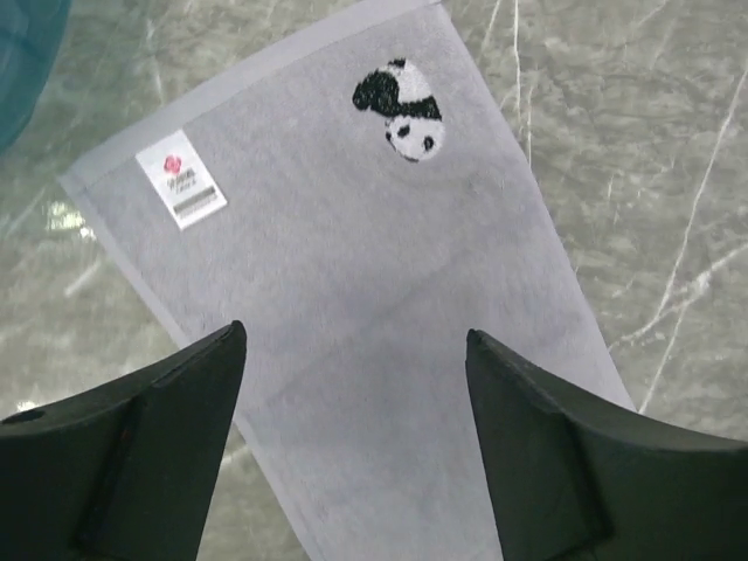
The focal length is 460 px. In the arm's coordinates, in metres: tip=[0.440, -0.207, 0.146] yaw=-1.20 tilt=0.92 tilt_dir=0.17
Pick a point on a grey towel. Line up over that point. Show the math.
Grey towel: at (352, 210)
Spot straight below the gripper: (308, 315)
Gap right in the image ≈ 0.026 m
Gap up in the image ≈ 0.064 m
Image right, in the arm's axes = (cos(yaw), sin(yaw)) = (cos(-1.20), sin(-1.20)) = (0.362, -0.932)
Image up, in the arm's axes = (-sin(yaw), cos(yaw)) = (0.932, 0.362)
Move = gap right · image right + gap up · image up = 0.026 · (0.362, -0.932) + 0.064 · (0.932, 0.362) = (0.069, -0.001) m
Goal = tip + move = (0.440, -0.207) + (0.069, -0.001) = (0.509, -0.208) m
Distance to move = √(0.069² + (-0.001)²) = 0.069 m
Lined up already (within 0.02 m)? 0.069 ≥ 0.02, so no
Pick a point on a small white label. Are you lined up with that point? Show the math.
Small white label: at (182, 181)
Spot straight below the gripper: (308, 315)
Gap right in the image ≈ -0.073 m
Gap up in the image ≈ 0.077 m
Image right, in the arm's axes = (cos(yaw), sin(yaw)) = (cos(-1.20), sin(-1.20)) = (0.362, -0.932)
Image up, in the arm's axes = (-sin(yaw), cos(yaw)) = (0.932, 0.362)
Move = gap right · image right + gap up · image up = -0.073 · (0.362, -0.932) + 0.077 · (0.932, 0.362) = (0.045, 0.096) m
Goal = tip + move = (0.440, -0.207) + (0.045, 0.096) = (0.485, -0.111) m
Distance to move = √(0.045² + 0.096²) = 0.106 m
Lined up (within 0.02 m)? 0.106 ≥ 0.02, so no
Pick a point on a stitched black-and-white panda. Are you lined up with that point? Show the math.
Stitched black-and-white panda: at (395, 92)
Spot straight below the gripper: (308, 315)
Gap right in the image ≈ 0.052 m
Gap up in the image ≈ 0.140 m
Image right, in the arm's axes = (cos(yaw), sin(yaw)) = (cos(-1.20), sin(-1.20)) = (0.362, -0.932)
Image up, in the arm's axes = (-sin(yaw), cos(yaw)) = (0.932, 0.362)
Move = gap right · image right + gap up · image up = 0.052 · (0.362, -0.932) + 0.140 · (0.932, 0.362) = (0.149, 0.002) m
Goal = tip + move = (0.440, -0.207) + (0.149, 0.002) = (0.589, -0.205) m
Distance to move = √(0.149² + 0.002²) = 0.149 m
Lined up (within 0.02 m)? 0.149 ≥ 0.02, so no
